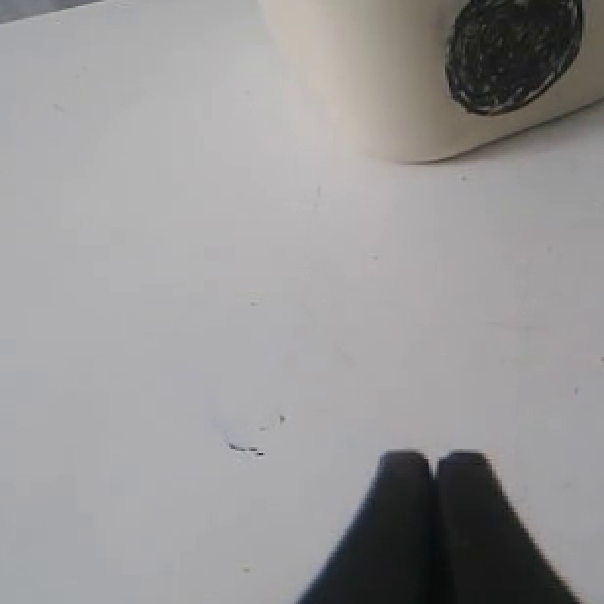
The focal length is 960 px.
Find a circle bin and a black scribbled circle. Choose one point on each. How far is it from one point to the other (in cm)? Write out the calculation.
Circle bin: at (448, 24), depth ~ 41.2 cm
Black scribbled circle: at (516, 34), depth ~ 42.9 cm
Difference in the image plane ~ 3.1 cm
Depth difference = 42.9 - 41.2 = 1.7 cm
Straight-line distance = sqrt(difference in the image plane**2 + depth difference**2) = sqrt(3.1**2 + 1.7**2) = 3.5 cm
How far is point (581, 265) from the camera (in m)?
0.39
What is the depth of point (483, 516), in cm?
9.8
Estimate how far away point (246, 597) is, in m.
0.29
